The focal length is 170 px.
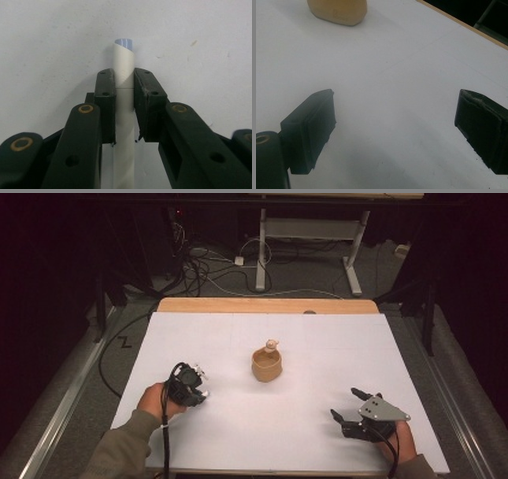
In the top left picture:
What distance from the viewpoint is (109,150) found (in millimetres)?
105

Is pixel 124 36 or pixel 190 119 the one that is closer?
pixel 190 119

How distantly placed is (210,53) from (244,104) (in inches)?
1.56

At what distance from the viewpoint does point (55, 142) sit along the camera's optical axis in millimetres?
70

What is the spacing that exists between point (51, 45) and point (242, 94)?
0.418 feet

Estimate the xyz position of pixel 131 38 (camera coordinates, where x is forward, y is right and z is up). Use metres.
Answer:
(0.109, 0.004, 0.036)

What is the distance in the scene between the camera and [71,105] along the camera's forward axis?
10.7cm

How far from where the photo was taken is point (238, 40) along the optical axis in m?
0.114

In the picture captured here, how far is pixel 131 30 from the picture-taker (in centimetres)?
10.9

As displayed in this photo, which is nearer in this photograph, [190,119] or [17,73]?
[190,119]

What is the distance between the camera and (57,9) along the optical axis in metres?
0.105

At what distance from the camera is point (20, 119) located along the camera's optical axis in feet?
0.345

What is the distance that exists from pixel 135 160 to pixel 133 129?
0.027 meters

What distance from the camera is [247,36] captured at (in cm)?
11.5

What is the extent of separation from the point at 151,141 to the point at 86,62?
2.43 inches

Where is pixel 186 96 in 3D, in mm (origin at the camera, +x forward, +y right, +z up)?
(113, 39, -1)

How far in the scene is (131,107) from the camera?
98 millimetres

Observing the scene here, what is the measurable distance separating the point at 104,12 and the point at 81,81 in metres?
0.046

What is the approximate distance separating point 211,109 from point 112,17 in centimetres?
8.7

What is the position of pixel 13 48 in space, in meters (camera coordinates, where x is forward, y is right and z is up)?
(0.104, -0.072, 0.030)
